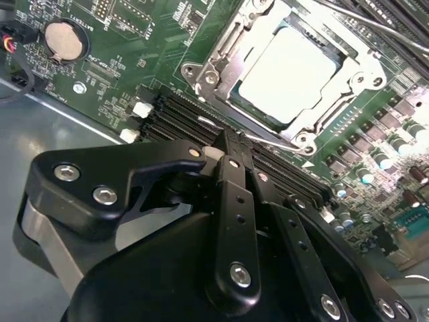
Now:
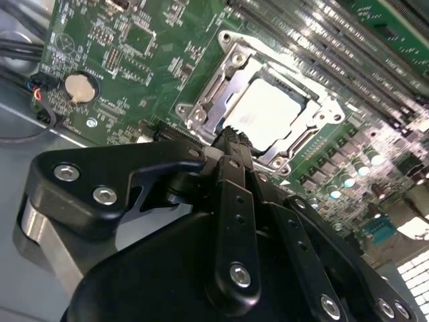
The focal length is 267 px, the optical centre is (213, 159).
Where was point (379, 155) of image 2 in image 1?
[425, 130]
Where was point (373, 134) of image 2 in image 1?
[419, 104]
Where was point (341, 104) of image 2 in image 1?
[384, 64]
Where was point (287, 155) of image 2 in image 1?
[313, 130]
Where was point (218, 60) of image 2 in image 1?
[236, 4]
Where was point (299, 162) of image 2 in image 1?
[327, 139]
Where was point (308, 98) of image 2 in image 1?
[345, 56]
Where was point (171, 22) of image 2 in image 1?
out of view
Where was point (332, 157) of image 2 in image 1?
[368, 132]
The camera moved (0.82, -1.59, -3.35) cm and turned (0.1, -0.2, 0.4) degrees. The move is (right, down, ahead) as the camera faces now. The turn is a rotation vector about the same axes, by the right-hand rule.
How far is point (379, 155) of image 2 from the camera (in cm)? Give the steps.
Same point in image 1: (425, 130)
Lens distortion: small
With the camera's turn undone = (425, 130) rotated by (-0.1, 0.2, -0.4) degrees = (426, 129)
Shift in x = 426 - 379 = 47 px
Pixels from centre = 426 - 213 = 213 px
Depth = (focal length · move right - pixels from centre · move ahead) / shift = (267 · 0.82 - 213 · (-3.35)) / 47 = (218.94 - (-713.55)) / 47 = 932.49 / 47 = 19.8 cm
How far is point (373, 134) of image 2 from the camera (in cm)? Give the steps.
Same point in image 1: (419, 104)
Lens distortion: small
With the camera's turn undone = (419, 104) rotated by (-0.1, 0.2, -0.4) degrees = (420, 103)
Shift in x = 420 - 373 = 47 px
Pixels from centre = 420 - 213 = 207 px
Depth = (focal length · move right - pixels from centre · move ahead) / shift = (267 · 0.82 - 207 · (-3.35)) / 47 = (218.94 - (-693.45)) / 47 = 912.39 / 47 = 19.4 cm
